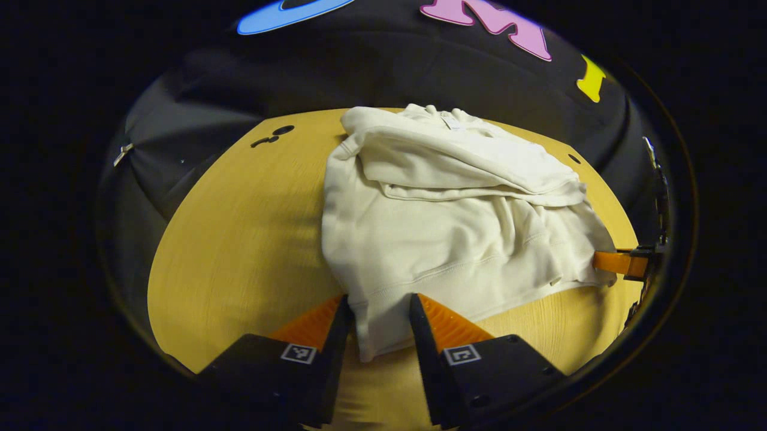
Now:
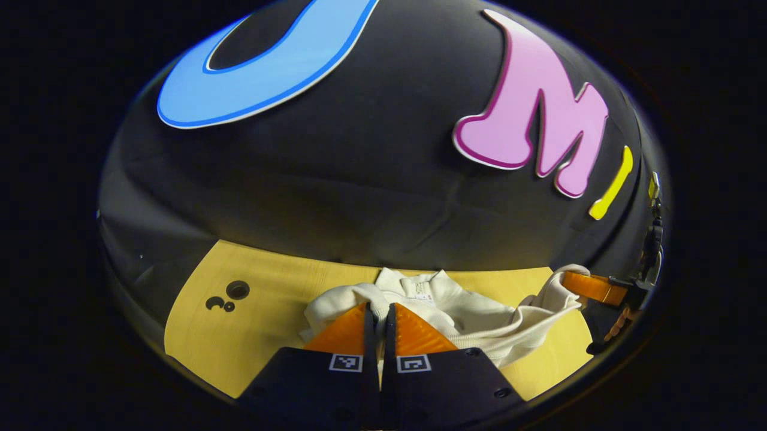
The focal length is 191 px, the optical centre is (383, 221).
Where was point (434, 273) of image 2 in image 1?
[452, 113]
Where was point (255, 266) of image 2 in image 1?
[300, 118]
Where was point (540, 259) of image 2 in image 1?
[552, 127]
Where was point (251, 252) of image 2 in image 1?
[296, 114]
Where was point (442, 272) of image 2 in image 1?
[459, 112]
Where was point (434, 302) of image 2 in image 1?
[456, 128]
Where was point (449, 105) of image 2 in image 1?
out of view
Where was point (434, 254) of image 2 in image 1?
[445, 86]
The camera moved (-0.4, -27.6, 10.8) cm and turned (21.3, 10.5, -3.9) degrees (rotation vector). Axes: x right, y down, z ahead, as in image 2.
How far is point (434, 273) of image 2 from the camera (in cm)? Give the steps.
Match in image 1: (452, 113)
Lens distortion: too large to triangulate
Depth by eye ≈ 41.9 cm
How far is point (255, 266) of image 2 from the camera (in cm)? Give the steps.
Match in image 1: (300, 118)
Lens distortion: too large to triangulate
Depth by eye ≈ 34.3 cm
